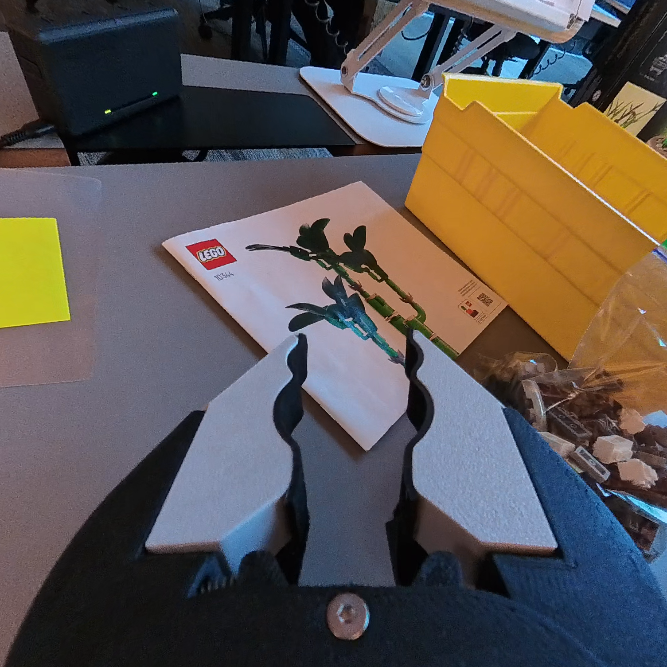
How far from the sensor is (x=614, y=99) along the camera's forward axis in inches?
17.25

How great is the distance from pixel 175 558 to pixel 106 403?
13.2 centimetres

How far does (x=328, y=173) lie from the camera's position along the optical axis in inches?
13.57

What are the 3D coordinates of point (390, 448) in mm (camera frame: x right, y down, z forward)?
(32, 64, 189)

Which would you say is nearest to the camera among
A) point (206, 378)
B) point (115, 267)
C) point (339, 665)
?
point (339, 665)

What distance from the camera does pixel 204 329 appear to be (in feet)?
0.68

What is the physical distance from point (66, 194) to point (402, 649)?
0.955 ft

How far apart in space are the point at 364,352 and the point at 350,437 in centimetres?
5.8

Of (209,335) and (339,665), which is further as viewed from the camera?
(209,335)

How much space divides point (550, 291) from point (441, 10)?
6.975ft

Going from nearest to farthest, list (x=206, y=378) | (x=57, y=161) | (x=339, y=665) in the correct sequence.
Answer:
(x=339, y=665), (x=206, y=378), (x=57, y=161)

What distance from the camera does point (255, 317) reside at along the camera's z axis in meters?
0.22

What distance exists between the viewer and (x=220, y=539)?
6.2cm

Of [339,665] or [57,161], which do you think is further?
[57,161]

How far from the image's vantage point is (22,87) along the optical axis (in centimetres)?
29.6

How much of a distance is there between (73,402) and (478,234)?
0.29m

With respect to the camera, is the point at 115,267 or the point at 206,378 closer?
the point at 206,378

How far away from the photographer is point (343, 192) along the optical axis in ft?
1.09

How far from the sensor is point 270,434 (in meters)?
0.09

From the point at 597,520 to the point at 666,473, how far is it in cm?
14.6

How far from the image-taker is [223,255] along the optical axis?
0.797ft

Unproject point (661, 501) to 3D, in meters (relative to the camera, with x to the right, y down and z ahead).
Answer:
(0.148, 0.076, 0.144)

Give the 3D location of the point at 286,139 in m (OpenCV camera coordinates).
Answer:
(-0.042, -0.180, 0.362)
